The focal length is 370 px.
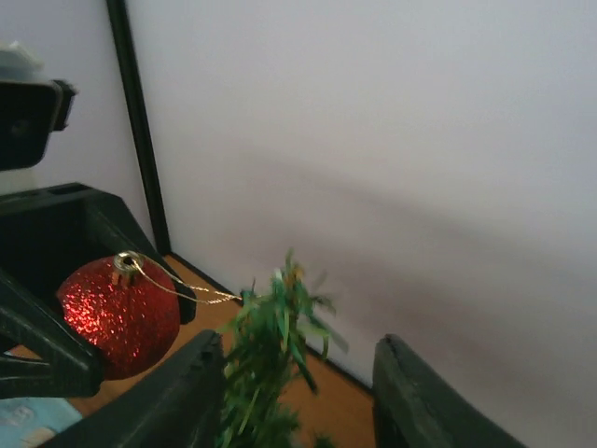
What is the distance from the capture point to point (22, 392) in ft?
0.428

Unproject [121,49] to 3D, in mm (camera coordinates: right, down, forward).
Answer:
(-350, -344, 718)

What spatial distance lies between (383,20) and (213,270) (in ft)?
2.096

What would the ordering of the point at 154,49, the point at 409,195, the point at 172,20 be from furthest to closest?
the point at 154,49 → the point at 172,20 → the point at 409,195

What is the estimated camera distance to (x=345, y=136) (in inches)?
18.72

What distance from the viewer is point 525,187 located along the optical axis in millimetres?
358

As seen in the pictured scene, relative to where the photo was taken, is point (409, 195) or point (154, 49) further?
point (154, 49)

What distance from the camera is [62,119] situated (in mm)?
161

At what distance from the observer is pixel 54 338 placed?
121 mm

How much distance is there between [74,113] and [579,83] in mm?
794

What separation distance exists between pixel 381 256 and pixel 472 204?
0.150 m

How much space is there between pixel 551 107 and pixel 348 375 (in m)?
0.515

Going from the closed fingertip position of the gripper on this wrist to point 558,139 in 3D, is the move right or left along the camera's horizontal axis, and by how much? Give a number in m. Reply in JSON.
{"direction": "right", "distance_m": 0.233}

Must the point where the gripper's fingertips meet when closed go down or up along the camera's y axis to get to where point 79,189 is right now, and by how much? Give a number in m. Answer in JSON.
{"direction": "up", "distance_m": 0.050}

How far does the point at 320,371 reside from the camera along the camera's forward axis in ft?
2.117

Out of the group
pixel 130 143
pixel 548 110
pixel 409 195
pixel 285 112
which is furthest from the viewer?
pixel 130 143

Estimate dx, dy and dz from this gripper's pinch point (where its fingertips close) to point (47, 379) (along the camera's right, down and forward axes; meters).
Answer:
(-0.089, 0.022, 0.030)

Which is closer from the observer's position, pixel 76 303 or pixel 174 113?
pixel 76 303

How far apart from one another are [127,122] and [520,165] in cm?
75.4

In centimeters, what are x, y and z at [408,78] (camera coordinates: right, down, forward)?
(11.9, -15.5, 39.4)

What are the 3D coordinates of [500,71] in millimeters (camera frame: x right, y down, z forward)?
(188, -140, 336)

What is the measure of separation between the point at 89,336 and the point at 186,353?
68mm

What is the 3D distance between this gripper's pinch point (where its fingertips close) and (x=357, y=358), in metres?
0.578

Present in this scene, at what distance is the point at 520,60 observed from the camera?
0.322 metres

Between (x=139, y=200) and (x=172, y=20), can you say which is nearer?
(x=172, y=20)

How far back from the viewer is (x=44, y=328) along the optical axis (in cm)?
12.2

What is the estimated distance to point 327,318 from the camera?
2.100 ft
